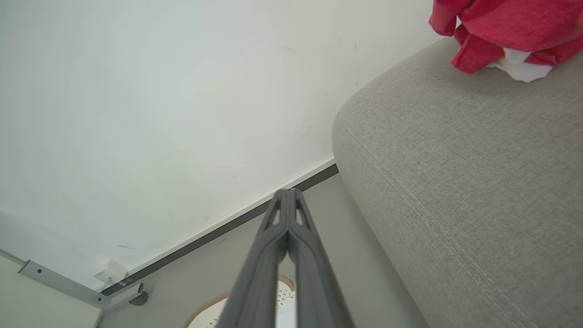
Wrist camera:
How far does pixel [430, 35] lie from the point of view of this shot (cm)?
about 58.7 centimeters
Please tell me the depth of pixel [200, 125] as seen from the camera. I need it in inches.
about 25.5 inches
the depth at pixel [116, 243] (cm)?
about 86.1 centimeters
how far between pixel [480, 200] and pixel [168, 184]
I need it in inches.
about 31.5 inches
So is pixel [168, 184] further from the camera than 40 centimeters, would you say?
yep
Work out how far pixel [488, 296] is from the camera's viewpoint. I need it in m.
about 0.155 meters
